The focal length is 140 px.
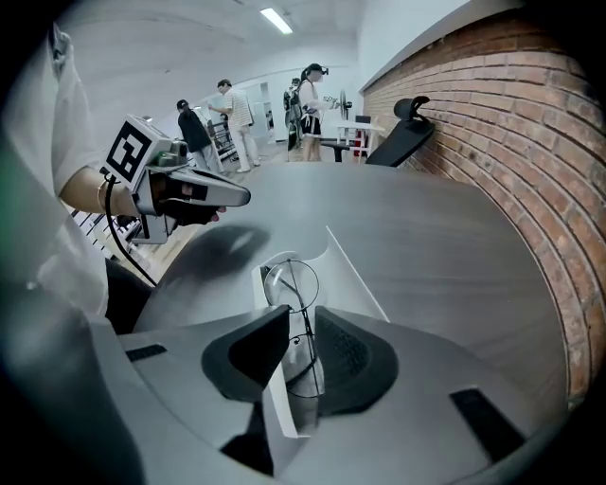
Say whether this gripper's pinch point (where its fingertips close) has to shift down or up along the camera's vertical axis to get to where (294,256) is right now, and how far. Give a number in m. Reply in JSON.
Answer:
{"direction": "up", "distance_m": 0.034}

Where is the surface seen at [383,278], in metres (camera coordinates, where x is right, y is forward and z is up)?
(0.098, 0.157, -0.045)

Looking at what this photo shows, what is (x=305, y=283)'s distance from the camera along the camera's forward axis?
0.546 ft

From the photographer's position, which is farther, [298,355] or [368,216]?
[368,216]

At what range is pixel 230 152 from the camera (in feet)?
11.161

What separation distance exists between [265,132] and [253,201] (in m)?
5.498

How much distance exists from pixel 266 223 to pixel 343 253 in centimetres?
13.9

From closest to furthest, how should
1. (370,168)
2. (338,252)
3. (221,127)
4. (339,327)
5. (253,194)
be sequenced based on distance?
1. (339,327)
2. (338,252)
3. (253,194)
4. (370,168)
5. (221,127)

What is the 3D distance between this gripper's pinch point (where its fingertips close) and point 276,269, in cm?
8.0

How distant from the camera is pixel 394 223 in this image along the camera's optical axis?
0.717 feet

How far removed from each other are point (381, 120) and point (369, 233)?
239.7 cm

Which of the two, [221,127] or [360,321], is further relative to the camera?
[221,127]

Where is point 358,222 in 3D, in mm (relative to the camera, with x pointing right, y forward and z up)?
(91, 226, 33)

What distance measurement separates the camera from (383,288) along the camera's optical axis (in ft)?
0.491

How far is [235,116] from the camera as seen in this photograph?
2014mm

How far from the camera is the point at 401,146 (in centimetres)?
63.0

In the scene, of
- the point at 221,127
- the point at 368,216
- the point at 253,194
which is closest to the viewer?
the point at 368,216

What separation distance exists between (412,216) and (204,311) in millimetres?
359

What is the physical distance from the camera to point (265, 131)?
414.2 centimetres

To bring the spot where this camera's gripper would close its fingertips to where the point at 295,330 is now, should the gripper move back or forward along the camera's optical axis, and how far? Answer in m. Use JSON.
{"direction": "forward", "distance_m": 0.029}

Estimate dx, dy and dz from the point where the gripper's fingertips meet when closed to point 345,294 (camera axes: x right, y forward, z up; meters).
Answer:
(0.055, 0.047, -0.006)

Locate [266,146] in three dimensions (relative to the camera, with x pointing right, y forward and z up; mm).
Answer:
(-1142, 3904, 2981)

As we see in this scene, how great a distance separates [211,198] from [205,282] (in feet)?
0.377

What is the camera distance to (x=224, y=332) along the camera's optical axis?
2.48 inches

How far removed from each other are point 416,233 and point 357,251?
115mm

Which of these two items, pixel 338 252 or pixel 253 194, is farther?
pixel 253 194

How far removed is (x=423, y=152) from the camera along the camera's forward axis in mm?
692
